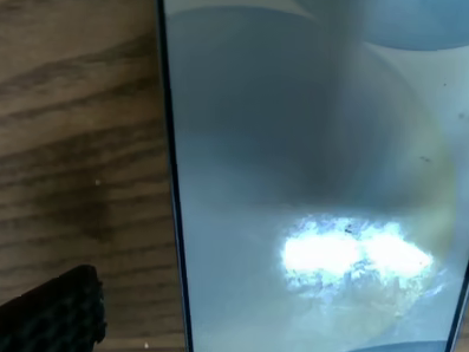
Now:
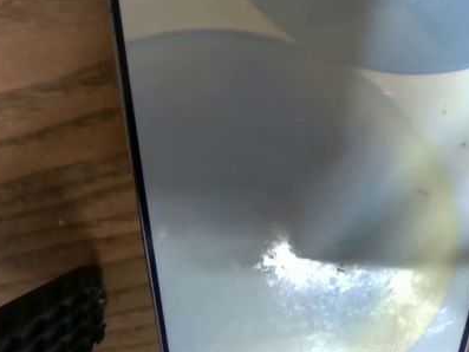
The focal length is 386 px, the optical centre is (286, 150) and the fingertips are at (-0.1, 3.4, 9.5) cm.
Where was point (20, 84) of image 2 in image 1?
[70, 55]
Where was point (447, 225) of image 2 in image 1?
[446, 190]
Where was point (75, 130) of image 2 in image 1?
[114, 98]
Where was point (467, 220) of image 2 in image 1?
[464, 186]
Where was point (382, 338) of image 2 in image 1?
[384, 298]
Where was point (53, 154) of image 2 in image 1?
[95, 119]
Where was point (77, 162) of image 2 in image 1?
[115, 127]
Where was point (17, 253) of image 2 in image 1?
[56, 210]
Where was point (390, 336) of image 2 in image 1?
[392, 296]
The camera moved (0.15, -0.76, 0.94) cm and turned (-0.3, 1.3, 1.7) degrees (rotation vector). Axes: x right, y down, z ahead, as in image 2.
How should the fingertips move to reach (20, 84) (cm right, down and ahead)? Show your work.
Same point in image 1: (70, 55)
Lens distortion: small
With the camera's turn undone = (70, 55) rotated by (0.3, -1.3, -1.7) degrees = (55, 58)
Shift in x = 55 − 20 = 35 px
Pixels from centre = 55 − 286 = -231 px
Depth = (focal length × move right − pixels from centre × move ahead) / shift = (386 × 0.15 − (-231) × 0.94) / 35 = (57.9 − (-217.14)) / 35 = 275.04 / 35 = 7.9 cm
Right of the camera = (x − centre x) × depth / focal length = (20 − 286) × 7.9 / 386 = -5.4 cm
Down from the camera = (y − centre y) × depth / focal length = (84 − 150) × 7.9 / 386 = -1.4 cm
Offset = (right, down, depth) − fingertips = (-5.4, -1.4, 7.9) − (-0.1, 3.4, 9.5) = (-5.3, -4.8, -1.6) cm
Between the fingers? no
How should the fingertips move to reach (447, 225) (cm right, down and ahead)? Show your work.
Same point in image 1: (446, 190)
Lens distortion: small
With the camera's turn undone = (446, 190) rotated by (0.3, -1.3, -1.7) degrees = (437, 183)
Shift in y = 183 − 225 = -42 px
Pixels from centre = 183 − 150 = 33 px
Depth = (focal length × move down − pixels from centre × move ahead) / shift = (386 × (-0.76) − 33 × 0.94) / (-42) = (-293.36 − 31.02) / (-42) = -324.38 / (-42) = 7.7 cm
Right of the camera = (x − centre x) × depth / focal length = (447 − 286) × 7.7 / 386 = 3.2 cm
Down from the camera = (y − centre y) × depth / focal length = (225 − 150) × 7.7 / 386 = 1.5 cm
Offset = (right, down, depth) − fingertips = (3.2, 1.5, 7.7) − (-0.1, 3.4, 9.5) = (3.3, -1.9, -1.8) cm
Between the fingers? no
